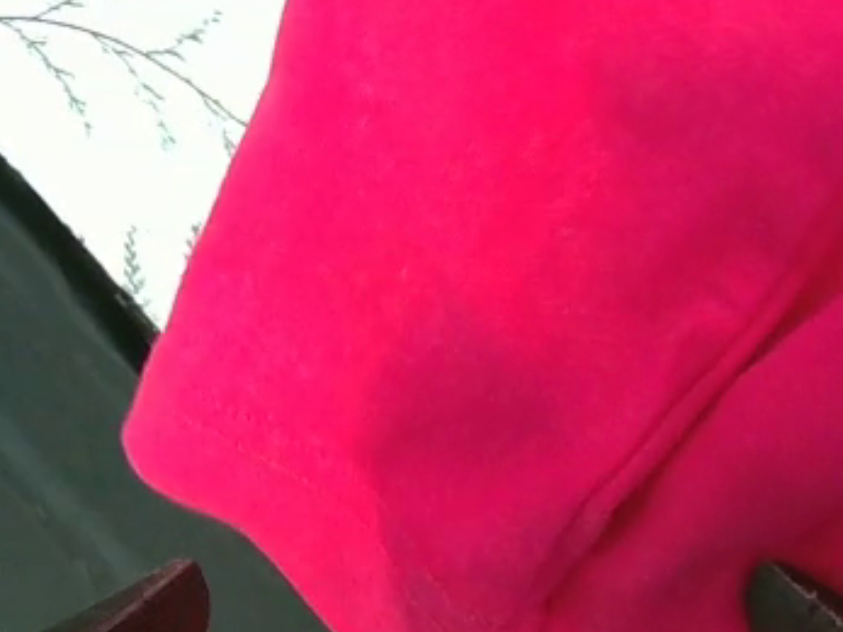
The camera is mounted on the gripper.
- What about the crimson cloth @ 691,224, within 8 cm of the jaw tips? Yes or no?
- yes
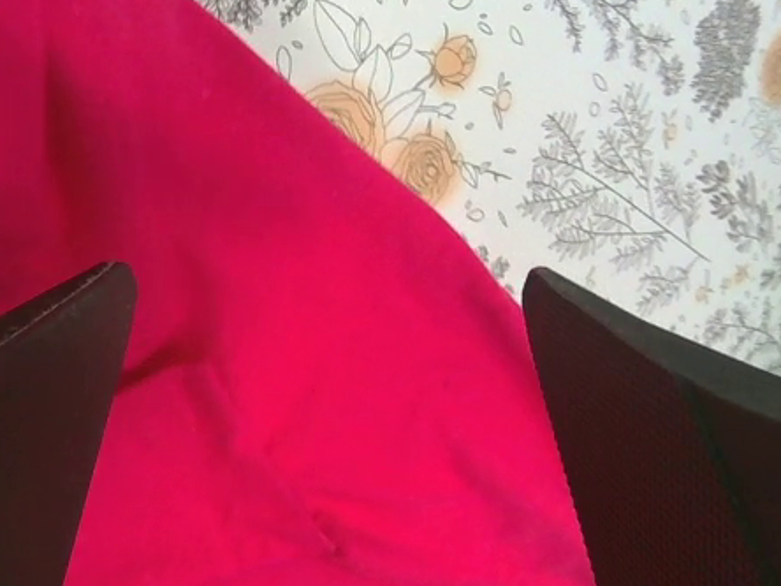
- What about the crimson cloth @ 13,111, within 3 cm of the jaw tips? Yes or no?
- no
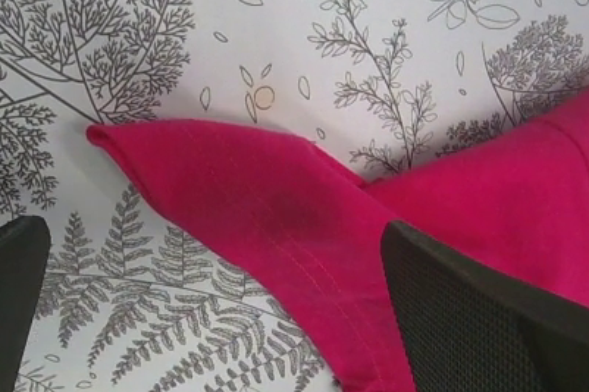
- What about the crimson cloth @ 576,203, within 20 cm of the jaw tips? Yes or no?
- yes
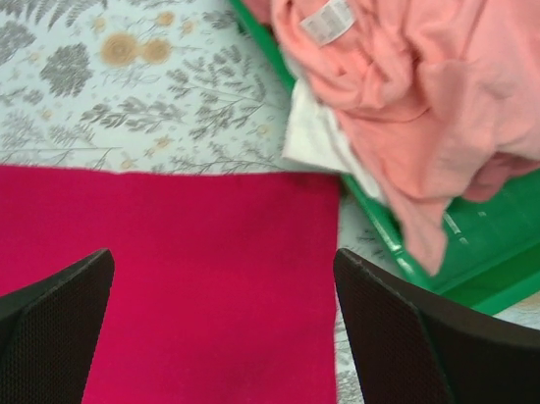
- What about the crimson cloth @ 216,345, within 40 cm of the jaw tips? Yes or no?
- yes
